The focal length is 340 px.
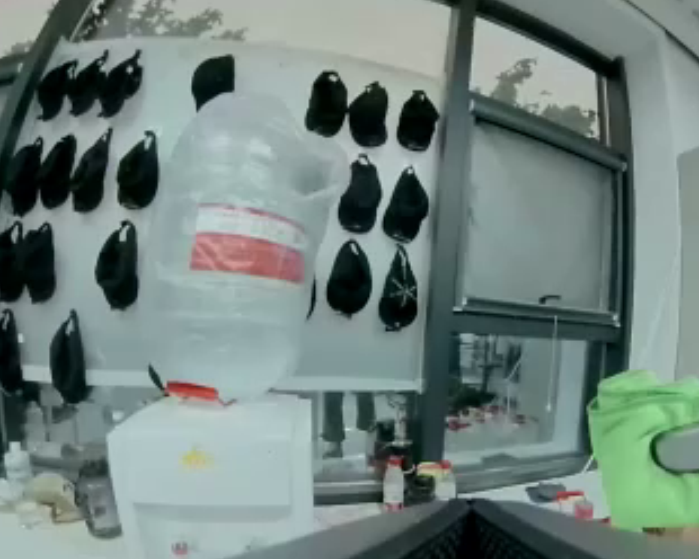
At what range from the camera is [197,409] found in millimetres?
512

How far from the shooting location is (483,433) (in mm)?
1186

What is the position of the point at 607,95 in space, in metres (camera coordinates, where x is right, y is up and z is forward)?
(1.332, 1.109, 1.449)

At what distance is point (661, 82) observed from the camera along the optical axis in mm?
1096

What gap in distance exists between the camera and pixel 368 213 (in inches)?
45.27

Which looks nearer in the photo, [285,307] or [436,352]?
[285,307]

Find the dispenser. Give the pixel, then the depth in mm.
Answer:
[213,476], 433 mm

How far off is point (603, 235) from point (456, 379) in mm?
947

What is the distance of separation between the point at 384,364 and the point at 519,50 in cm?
161.5

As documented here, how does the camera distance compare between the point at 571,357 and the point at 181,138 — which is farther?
the point at 571,357

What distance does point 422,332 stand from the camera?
1.140 m

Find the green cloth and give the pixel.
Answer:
(652,454)

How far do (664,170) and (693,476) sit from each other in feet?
5.320

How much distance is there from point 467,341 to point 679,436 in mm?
1126

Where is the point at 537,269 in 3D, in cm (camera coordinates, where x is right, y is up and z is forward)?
(71.6, 5.7, 118.2)

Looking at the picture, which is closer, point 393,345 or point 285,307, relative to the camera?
point 285,307

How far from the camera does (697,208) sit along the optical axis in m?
0.871

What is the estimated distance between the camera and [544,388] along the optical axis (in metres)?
1.225

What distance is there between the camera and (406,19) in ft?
4.392
